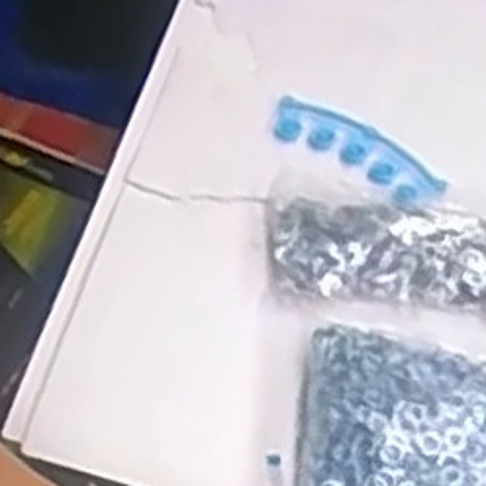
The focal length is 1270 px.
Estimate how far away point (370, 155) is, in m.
0.661
